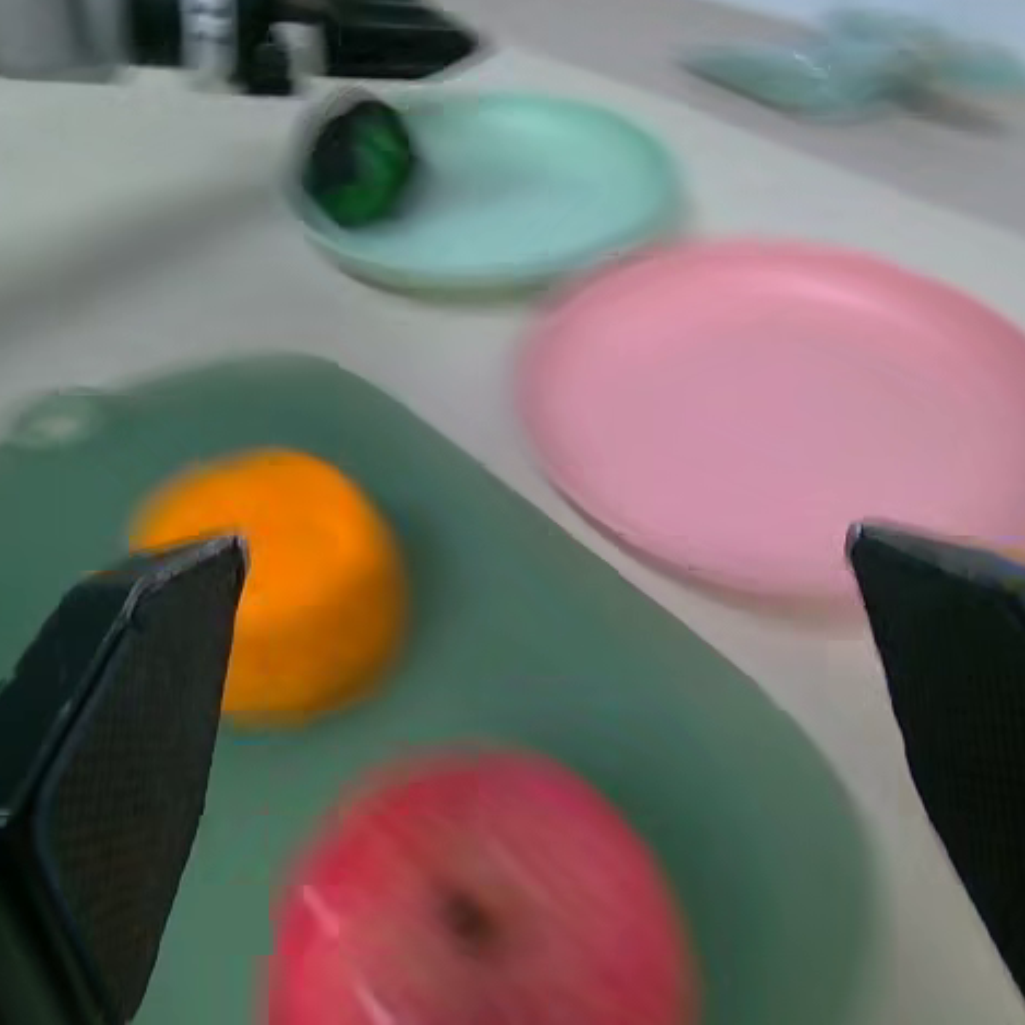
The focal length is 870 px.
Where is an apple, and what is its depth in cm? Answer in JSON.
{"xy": [475, 892], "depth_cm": 14.2}
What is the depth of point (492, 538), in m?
0.286
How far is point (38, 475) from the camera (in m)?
0.316
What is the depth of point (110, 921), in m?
0.064
